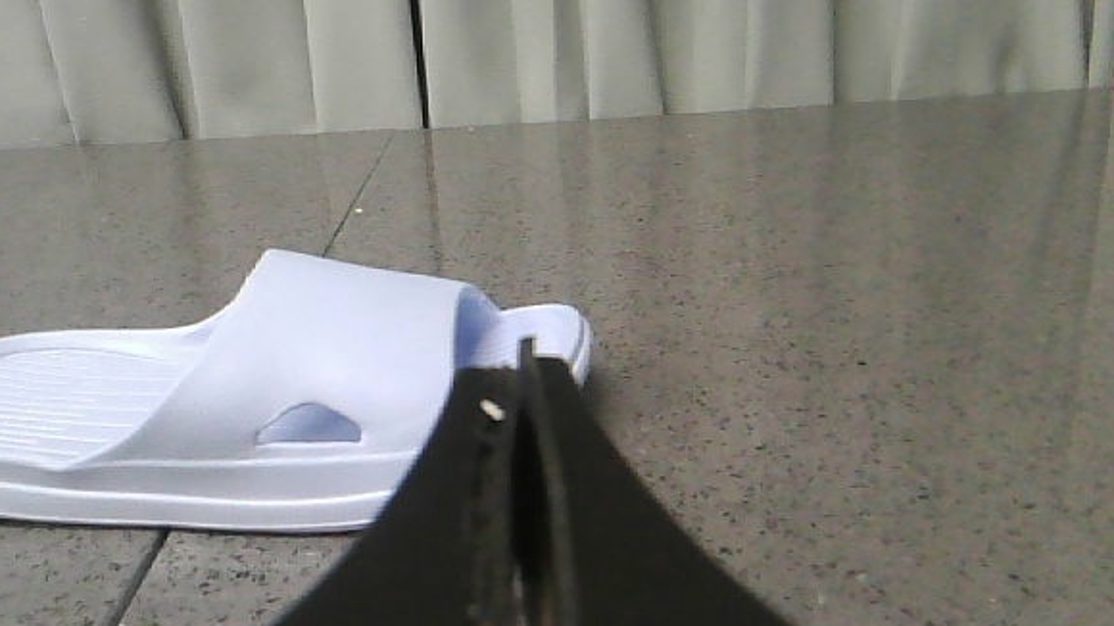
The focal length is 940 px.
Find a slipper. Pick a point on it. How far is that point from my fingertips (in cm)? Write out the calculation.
Where the fingertips would meet: pixel (519, 436), depth ≈ 11.7 cm
Slipper: pixel (281, 411), depth ≈ 28.6 cm
Ahead = object depth − fingertip depth = 28.6 − 11.7 = 16.9 cm
Right of the fingertips ≈ -6.7 cm
Down from the fingertips ≈ 3.9 cm
Straight-line distance = √(ahead² + right² + down²) = √(16.9² + (-6.7)² + 3.9²) = 18.6 cm
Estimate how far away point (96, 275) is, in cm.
50.8
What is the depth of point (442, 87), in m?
0.764
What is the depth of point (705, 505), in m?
0.285
